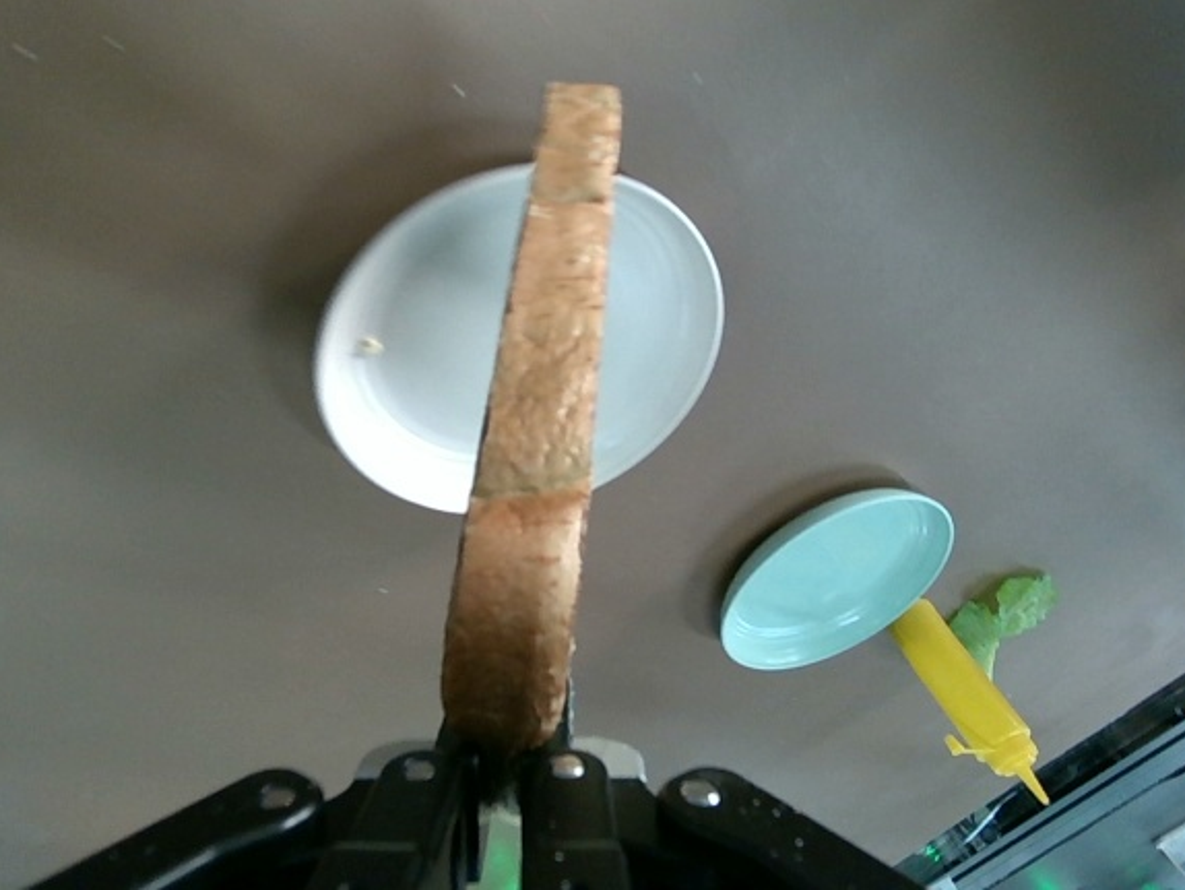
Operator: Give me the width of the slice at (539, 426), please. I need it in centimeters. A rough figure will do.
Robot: 2 cm
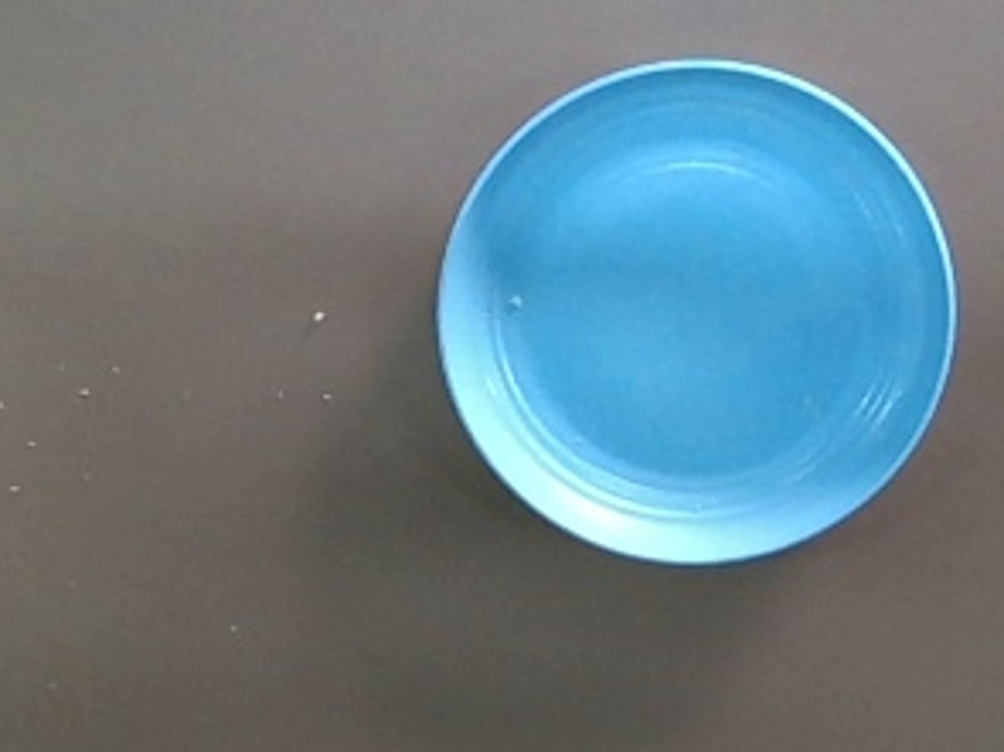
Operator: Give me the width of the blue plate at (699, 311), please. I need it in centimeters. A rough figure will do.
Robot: 20 cm
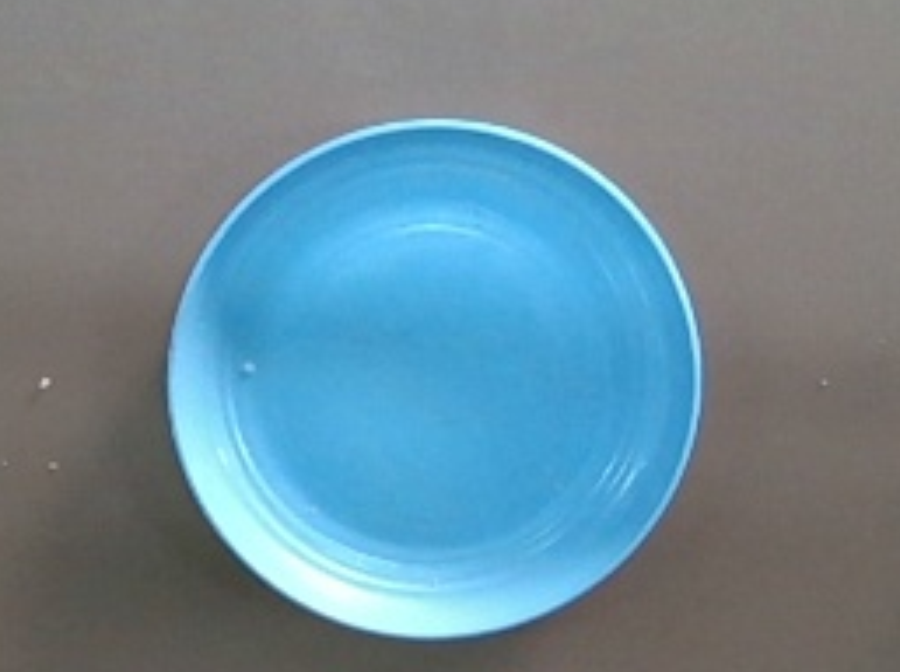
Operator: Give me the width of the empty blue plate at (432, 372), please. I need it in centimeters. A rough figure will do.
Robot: 20 cm
